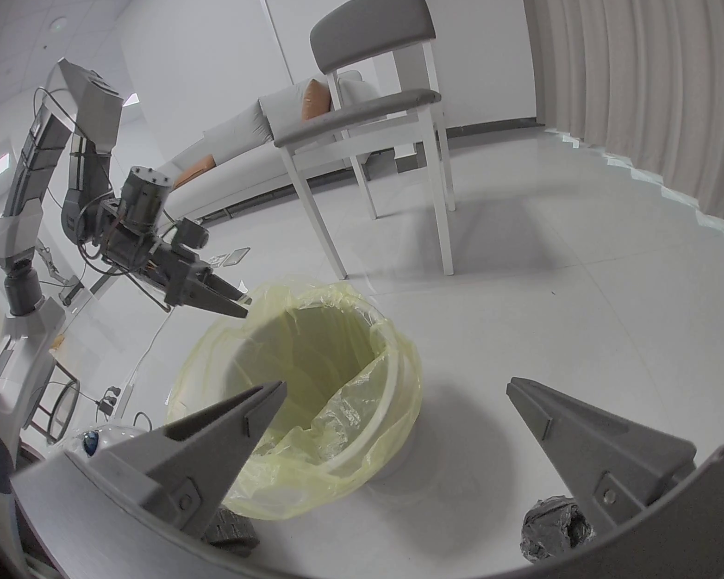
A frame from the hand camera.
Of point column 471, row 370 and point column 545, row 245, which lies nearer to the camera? Point column 471, row 370.
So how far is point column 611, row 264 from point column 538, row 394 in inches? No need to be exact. 27 inches.
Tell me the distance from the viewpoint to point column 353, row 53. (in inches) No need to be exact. 21 inches.
